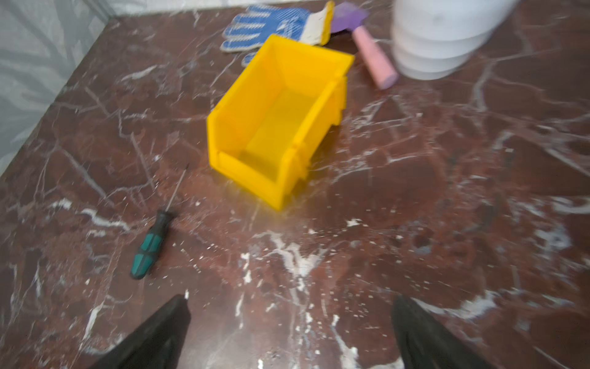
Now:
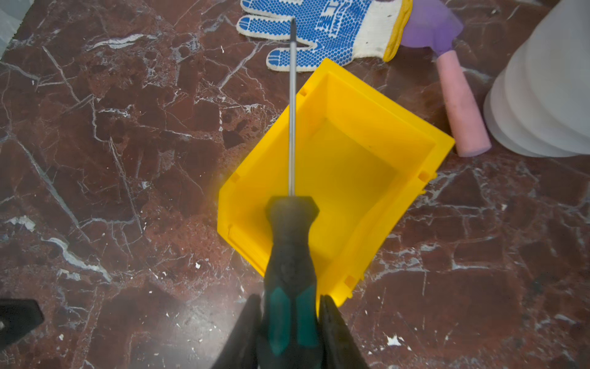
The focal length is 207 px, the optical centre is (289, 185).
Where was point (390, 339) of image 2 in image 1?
[349, 222]
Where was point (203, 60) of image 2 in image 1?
[199, 72]
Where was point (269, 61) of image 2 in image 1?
[244, 62]
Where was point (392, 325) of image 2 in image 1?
[350, 211]
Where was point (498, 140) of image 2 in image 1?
[406, 75]
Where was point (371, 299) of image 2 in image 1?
[331, 197]
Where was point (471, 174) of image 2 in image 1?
[392, 100]
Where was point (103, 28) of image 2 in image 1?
[128, 68]
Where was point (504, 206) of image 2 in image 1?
[419, 114]
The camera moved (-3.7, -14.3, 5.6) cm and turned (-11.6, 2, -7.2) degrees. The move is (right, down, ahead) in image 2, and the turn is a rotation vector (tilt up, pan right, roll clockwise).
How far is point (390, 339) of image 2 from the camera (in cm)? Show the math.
Same point in image 1: (349, 222)
Lens distortion: small, but non-square pixels can throw off triangulation
Depth ≈ 20.3 cm
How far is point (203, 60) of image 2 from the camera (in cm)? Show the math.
Same point in image 1: (199, 72)
Lens distortion: small, but non-square pixels can throw off triangulation
Depth ≈ 30.0 cm
